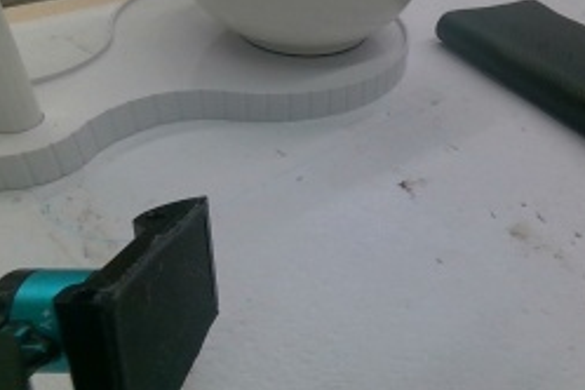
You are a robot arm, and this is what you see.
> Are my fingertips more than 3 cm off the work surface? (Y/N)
Y
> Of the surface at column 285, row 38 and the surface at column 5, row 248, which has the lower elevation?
The surface at column 5, row 248
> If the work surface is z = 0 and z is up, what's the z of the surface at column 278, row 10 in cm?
~4.5 cm
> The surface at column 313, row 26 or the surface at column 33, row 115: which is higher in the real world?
The surface at column 313, row 26
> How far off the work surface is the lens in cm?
~13.9 cm
